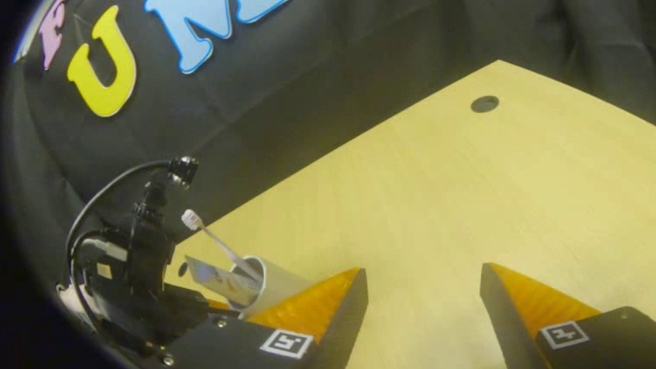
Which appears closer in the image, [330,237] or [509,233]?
[509,233]

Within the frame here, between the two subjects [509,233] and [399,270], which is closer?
[509,233]

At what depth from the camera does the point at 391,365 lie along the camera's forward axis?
0.22 metres

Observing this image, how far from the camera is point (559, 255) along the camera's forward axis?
0.19 m

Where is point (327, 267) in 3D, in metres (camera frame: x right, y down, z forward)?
(-0.006, 0.125, 0.368)

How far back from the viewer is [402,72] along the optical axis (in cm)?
55.3

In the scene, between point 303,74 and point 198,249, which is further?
point 198,249

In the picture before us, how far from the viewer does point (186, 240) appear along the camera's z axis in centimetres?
82.0

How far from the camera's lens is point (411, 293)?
26.8 cm

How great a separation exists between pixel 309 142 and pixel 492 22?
532 mm

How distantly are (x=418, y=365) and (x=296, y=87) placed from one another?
0.58 m

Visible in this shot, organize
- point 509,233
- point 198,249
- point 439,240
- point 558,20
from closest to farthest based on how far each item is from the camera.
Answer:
point 509,233
point 439,240
point 558,20
point 198,249

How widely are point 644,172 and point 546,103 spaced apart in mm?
217

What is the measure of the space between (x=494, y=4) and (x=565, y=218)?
1.832 ft

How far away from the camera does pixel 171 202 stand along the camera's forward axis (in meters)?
0.78

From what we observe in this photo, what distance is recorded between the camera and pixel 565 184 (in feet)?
0.76

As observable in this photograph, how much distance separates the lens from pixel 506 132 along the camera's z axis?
13.53 inches

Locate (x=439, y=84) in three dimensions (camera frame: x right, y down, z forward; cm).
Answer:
(24.2, -26.1, 56.9)

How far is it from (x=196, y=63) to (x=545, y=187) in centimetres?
70.7

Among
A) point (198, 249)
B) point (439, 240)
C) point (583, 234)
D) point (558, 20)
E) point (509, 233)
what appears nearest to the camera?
point (583, 234)

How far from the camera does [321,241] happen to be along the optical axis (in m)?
0.42

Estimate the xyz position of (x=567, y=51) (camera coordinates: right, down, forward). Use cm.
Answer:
(56.1, -38.0, 43.6)

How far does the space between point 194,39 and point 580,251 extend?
77.6cm
